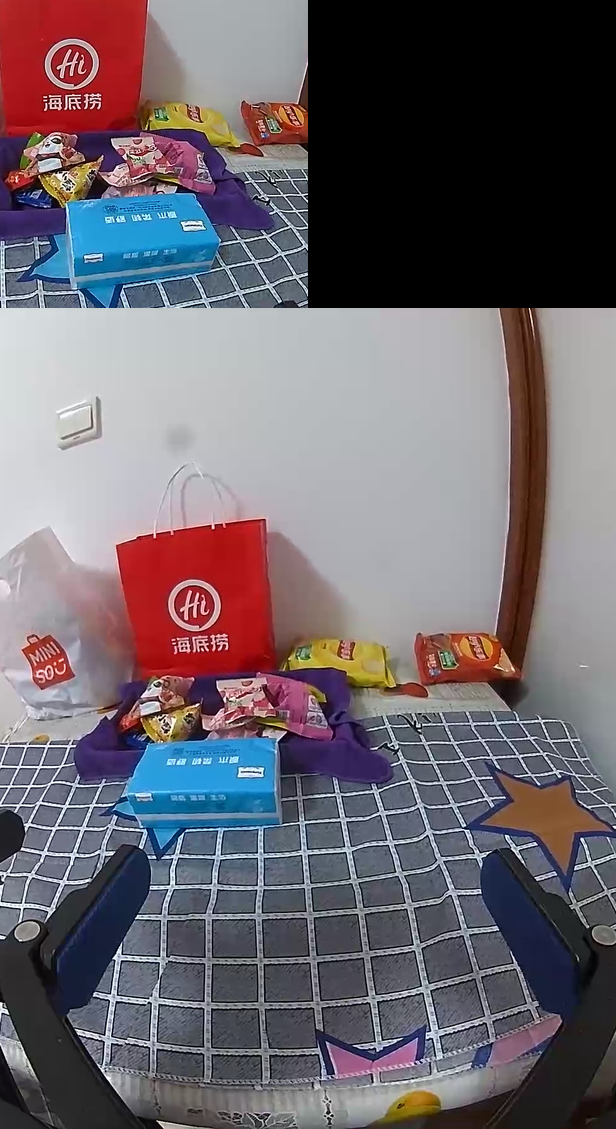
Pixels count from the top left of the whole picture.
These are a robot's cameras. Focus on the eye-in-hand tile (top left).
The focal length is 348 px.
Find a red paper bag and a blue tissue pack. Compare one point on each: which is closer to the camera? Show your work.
Red paper bag: pixel (72, 62), depth ≈ 50.3 cm
Blue tissue pack: pixel (141, 239), depth ≈ 34.7 cm
Compare the depths: 34.7 < 50.3
Closer to the camera: blue tissue pack
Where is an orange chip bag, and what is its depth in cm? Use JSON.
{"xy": [282, 124], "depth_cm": 68.7}
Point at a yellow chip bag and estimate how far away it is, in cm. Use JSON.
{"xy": [189, 121], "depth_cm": 63.6}
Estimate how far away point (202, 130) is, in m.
0.623
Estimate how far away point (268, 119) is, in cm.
68.8
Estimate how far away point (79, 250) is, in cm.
33.1
